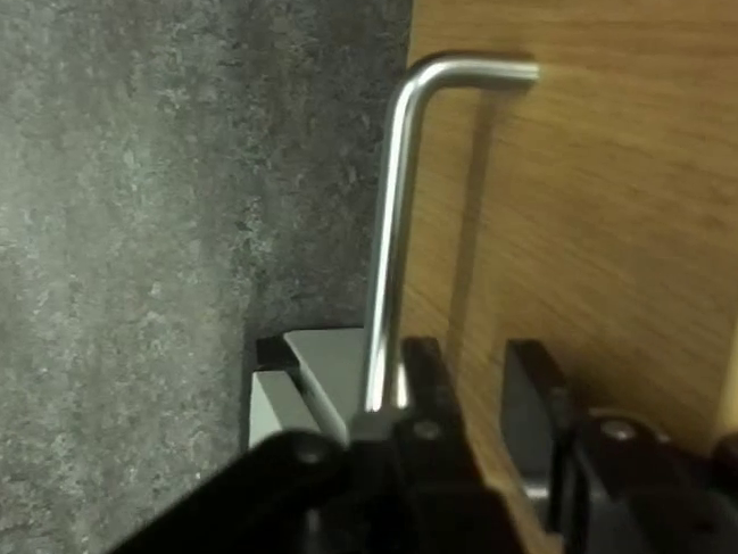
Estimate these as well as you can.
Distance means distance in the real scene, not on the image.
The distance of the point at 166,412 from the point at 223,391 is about 3.1 inches.
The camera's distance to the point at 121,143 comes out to 36.9 inches.
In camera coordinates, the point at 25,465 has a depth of 40.7 inches.
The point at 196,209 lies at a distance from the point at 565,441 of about 34.9 inches.
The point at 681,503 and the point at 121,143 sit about 35.9 inches from each other.
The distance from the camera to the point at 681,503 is 4.1 inches.
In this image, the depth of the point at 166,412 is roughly 41.8 inches.
